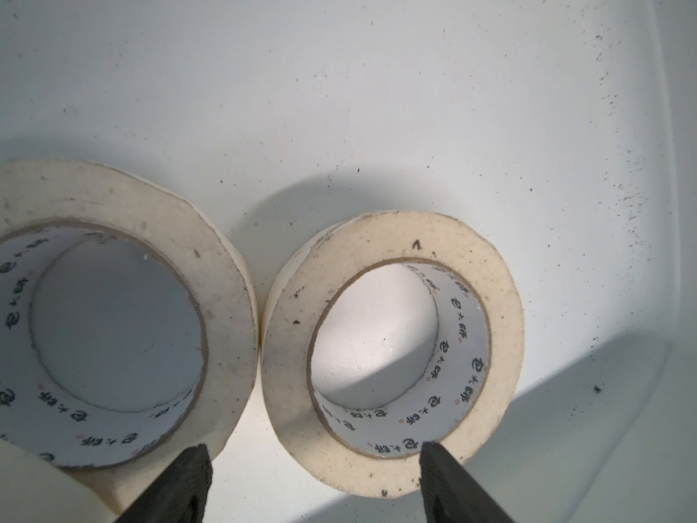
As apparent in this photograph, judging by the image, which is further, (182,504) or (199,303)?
(199,303)

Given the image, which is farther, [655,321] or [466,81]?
[655,321]

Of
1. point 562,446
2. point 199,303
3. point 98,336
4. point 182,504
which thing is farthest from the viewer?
point 562,446

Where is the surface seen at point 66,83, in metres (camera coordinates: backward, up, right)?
(-0.107, 0.066, -0.112)

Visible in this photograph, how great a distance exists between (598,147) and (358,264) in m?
0.17

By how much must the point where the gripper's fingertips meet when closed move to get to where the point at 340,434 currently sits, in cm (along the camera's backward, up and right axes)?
(-2.3, -1.1, 0.7)

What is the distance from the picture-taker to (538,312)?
7.25 inches

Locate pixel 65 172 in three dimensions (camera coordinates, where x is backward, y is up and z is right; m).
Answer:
(-0.078, 0.025, -0.083)

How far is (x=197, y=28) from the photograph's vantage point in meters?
0.12

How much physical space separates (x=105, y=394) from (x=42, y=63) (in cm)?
13.0

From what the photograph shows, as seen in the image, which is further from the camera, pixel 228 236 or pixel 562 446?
pixel 562 446

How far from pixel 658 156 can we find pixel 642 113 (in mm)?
27

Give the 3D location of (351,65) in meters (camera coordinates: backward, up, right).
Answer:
(-0.139, 0.084, 0.000)

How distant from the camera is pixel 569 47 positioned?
171mm

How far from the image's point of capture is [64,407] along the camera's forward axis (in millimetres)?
105

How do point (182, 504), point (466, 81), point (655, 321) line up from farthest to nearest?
point (655, 321) > point (466, 81) > point (182, 504)

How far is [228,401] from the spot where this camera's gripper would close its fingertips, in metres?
0.03

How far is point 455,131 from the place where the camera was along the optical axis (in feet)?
0.52

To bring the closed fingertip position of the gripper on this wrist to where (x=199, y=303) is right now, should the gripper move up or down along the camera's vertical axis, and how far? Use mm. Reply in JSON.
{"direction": "up", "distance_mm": 41}

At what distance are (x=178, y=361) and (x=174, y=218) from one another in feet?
0.24

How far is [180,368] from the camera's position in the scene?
0.420 ft

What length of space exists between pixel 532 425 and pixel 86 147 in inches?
10.70

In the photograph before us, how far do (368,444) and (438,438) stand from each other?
3.0cm

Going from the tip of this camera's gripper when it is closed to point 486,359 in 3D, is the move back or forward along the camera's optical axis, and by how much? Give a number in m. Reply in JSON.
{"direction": "forward", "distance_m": 0.040}

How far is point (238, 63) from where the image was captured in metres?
0.12

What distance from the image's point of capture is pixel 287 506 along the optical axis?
0.15 metres

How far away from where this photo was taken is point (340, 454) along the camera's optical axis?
0.11m
